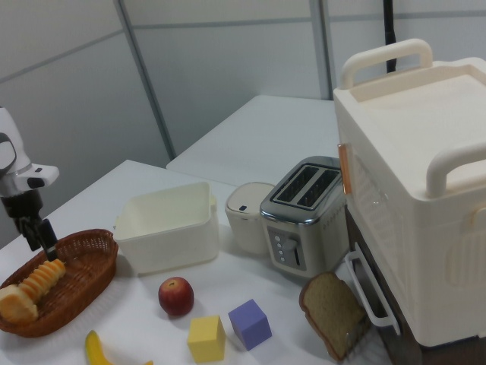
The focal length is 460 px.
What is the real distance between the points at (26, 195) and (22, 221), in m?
0.080
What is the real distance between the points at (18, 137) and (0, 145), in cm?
8.4
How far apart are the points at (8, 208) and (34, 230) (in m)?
0.071
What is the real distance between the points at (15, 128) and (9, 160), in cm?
8.9
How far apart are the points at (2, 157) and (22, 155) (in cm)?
8.8
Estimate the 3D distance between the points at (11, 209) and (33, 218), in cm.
4.7
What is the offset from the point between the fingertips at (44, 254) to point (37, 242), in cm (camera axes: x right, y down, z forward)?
-2.8, -2.3, 2.7
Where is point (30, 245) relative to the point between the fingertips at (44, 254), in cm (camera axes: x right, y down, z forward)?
-3.9, -1.9, 1.5
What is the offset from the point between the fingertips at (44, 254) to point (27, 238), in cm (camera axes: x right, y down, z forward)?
-4.3, -3.6, 0.9
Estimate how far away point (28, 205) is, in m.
0.977
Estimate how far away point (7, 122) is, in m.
0.921
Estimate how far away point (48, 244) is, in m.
0.987
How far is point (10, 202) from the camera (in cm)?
96.3
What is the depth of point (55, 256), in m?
1.020
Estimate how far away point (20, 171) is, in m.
0.947
